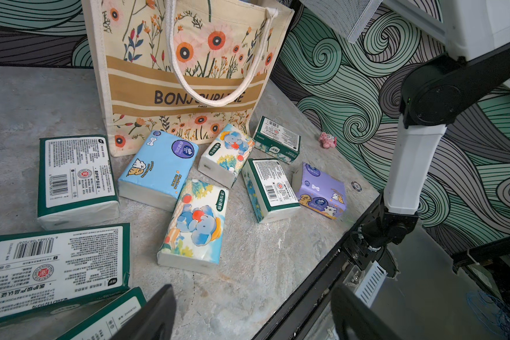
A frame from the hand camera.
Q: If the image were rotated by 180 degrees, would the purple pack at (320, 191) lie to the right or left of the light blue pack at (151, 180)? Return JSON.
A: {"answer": "left"}
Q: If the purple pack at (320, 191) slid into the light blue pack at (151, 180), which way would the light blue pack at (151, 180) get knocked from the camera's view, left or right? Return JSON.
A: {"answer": "left"}
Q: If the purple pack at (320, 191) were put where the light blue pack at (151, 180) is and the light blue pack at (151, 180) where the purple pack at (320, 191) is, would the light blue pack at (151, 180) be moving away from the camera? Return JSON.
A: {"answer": "yes"}
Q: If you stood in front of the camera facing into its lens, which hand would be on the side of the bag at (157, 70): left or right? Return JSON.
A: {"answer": "right"}
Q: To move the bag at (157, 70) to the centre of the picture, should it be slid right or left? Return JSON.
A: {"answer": "right"}
